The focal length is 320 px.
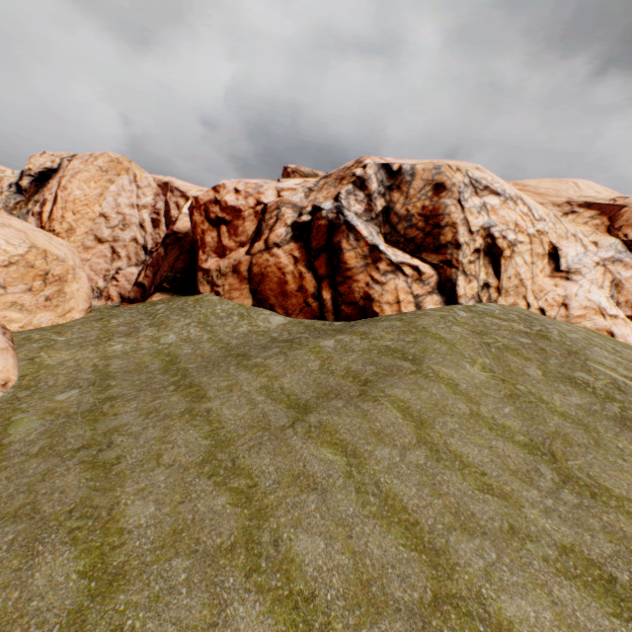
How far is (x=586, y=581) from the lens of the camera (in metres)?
6.98

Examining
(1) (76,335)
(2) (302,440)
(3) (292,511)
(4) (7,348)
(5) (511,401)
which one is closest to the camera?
(3) (292,511)

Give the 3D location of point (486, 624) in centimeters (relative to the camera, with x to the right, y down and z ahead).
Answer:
(318, 576, 589)

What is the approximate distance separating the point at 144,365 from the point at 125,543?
1198cm

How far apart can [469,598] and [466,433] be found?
18.2ft

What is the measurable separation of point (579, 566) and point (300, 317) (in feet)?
66.6

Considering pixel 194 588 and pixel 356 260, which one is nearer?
pixel 194 588

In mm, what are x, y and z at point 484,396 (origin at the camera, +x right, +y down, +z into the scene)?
(7118, 3402, 13359)

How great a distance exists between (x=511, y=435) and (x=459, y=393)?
2328mm

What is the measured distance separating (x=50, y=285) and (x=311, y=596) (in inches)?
1118

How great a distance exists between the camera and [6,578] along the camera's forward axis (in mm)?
6160

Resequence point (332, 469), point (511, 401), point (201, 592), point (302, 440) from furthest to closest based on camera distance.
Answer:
point (511, 401) > point (302, 440) > point (332, 469) > point (201, 592)

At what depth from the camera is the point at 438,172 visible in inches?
968

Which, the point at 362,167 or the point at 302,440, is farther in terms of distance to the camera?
the point at 362,167

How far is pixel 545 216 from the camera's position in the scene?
29.7 m

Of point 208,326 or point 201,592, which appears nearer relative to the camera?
point 201,592

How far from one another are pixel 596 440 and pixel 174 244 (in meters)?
38.1

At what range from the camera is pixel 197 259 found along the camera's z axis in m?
31.2

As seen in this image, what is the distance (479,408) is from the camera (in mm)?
12539

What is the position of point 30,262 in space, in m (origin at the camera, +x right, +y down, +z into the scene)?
(-20.77, -3.91, 22.95)

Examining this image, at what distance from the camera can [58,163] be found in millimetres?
64375

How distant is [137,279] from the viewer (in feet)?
129

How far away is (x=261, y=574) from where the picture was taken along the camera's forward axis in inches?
253
